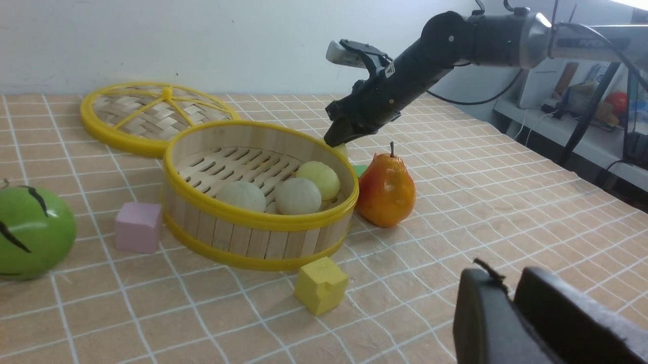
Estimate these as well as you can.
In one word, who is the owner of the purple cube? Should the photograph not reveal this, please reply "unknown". Unknown
The basket at (253, 218): less than 20 cm from camera? (yes/no) No.
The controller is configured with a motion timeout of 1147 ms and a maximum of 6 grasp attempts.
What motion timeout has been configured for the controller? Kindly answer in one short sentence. The configured motion timeout is 1147 ms.
How far does the camera sit from the spot at (559, 288), in centimeters? Round it. From the viewpoint of this photo, the spot at (559, 288) is 10 cm away.
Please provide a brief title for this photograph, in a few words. Robot arm above a wooden tabletop
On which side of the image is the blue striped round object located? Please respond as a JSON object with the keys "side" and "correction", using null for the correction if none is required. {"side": "left", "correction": "The striped round object is green, not blue."}
